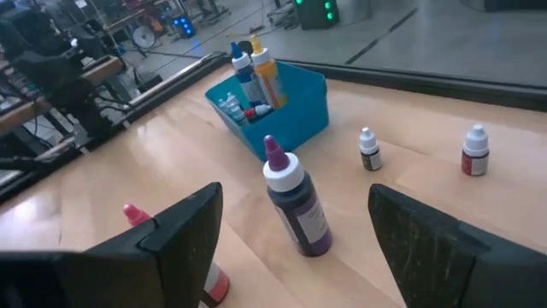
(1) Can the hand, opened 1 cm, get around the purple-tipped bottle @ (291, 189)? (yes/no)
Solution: No
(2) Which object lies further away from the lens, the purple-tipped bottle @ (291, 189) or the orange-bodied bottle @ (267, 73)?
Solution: The orange-bodied bottle is the more distant one.
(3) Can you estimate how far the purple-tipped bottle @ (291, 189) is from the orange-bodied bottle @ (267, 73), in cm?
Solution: It comes to 27.0 cm.
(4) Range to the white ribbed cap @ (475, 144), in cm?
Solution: Roughly 22.5 cm from the viewpoint.
